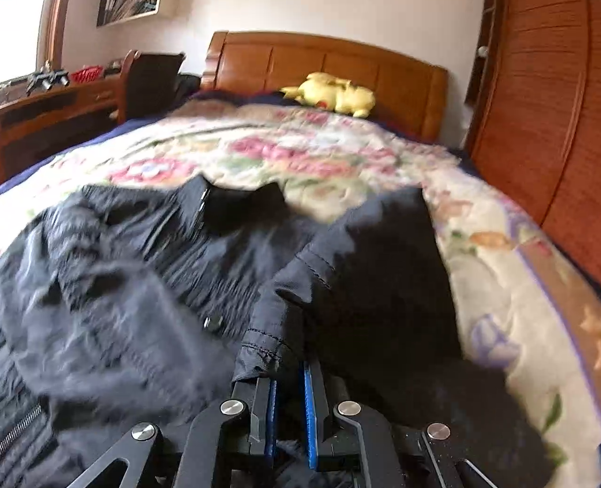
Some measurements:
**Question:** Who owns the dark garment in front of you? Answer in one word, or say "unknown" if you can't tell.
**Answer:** Unknown

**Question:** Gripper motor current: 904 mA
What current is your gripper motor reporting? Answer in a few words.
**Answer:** It reads 904 mA.

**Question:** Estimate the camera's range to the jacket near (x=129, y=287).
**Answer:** about 22.8 cm

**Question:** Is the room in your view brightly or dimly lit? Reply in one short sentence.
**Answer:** The room is brightly lit, with strong light at the left.

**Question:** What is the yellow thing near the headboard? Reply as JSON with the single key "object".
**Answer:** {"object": "plush toy"}

